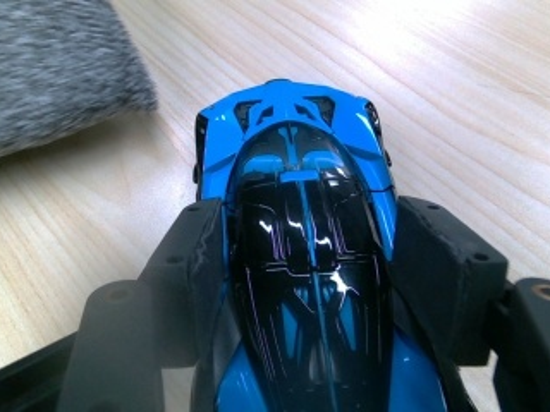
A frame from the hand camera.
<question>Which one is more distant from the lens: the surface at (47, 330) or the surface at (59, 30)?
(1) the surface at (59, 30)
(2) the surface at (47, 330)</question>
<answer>1</answer>
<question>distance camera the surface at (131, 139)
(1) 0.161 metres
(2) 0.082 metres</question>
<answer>1</answer>
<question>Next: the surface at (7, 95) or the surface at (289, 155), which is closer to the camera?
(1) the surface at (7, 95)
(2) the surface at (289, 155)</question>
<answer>2</answer>
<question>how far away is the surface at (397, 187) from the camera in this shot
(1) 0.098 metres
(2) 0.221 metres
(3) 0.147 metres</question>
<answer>3</answer>
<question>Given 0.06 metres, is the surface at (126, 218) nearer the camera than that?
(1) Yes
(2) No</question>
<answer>2</answer>
